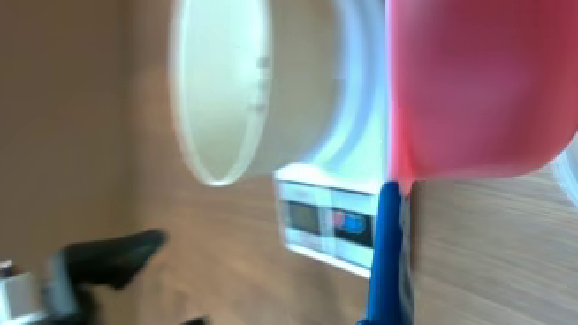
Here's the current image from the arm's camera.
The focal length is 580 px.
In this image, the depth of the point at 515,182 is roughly 12in.
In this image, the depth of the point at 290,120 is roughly 14in.
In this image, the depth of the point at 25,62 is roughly 42in.
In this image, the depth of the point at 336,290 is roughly 18in.
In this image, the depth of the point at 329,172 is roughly 17in.
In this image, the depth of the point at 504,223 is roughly 12in.
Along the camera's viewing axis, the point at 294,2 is 13in out.
